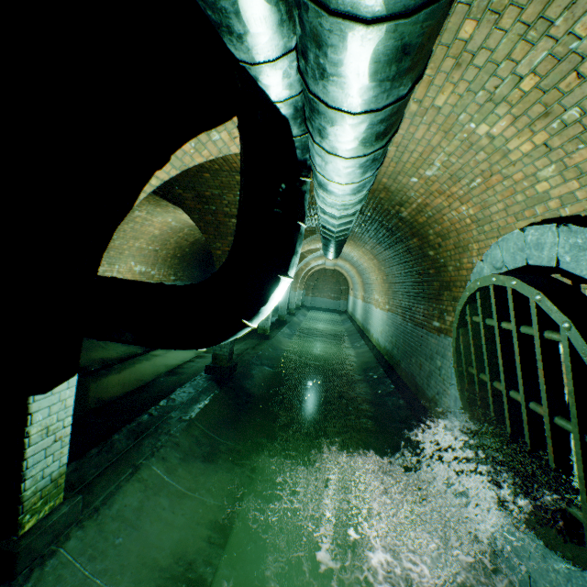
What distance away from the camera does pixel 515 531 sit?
112 inches

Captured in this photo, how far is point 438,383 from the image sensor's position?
5.71 metres

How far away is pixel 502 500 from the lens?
3.25m

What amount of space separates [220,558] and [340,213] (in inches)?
153

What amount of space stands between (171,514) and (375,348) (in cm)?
1002

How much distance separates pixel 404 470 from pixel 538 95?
5.06 metres

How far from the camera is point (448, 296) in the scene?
5562mm

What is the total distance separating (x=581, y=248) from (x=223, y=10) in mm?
2880

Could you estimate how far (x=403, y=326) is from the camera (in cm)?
866

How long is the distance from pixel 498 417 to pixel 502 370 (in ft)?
2.33

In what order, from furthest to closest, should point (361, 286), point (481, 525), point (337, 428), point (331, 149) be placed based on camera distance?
point (361, 286) > point (337, 428) > point (481, 525) > point (331, 149)

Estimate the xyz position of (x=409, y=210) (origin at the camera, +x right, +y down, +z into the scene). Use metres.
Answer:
(2.09, -1.49, 5.28)

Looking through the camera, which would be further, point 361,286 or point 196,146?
point 361,286

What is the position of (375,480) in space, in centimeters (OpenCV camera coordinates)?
(127, 289, 454)

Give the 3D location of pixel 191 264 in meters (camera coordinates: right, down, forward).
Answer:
(-5.30, -1.50, 15.21)

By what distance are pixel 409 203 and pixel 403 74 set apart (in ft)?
13.6

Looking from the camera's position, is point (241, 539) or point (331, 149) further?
point (241, 539)

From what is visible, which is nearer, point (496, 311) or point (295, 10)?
point (295, 10)

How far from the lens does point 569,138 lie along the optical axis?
2.14 meters

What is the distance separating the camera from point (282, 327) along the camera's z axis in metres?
15.8

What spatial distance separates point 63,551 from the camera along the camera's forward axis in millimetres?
2543

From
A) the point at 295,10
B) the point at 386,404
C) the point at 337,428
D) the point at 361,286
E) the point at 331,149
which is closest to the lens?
the point at 295,10

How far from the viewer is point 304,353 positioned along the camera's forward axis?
12688 mm
